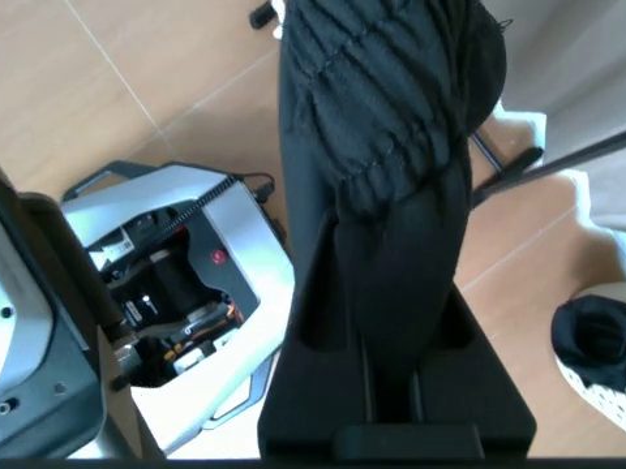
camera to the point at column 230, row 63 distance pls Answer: About 1.153 metres.
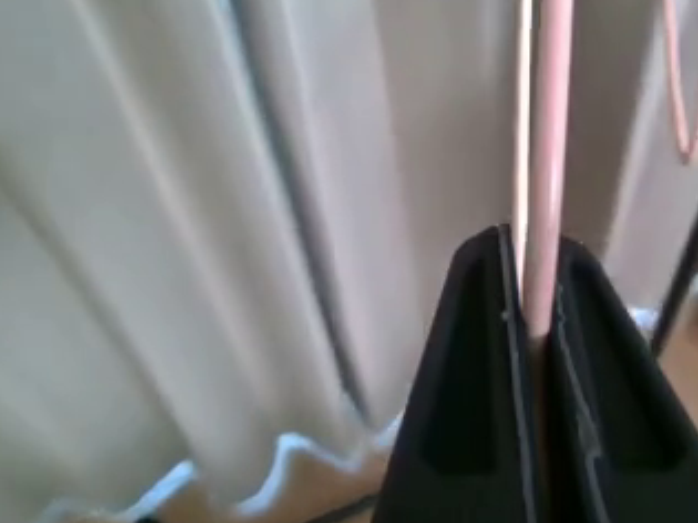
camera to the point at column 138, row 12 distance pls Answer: About 0.605 metres.
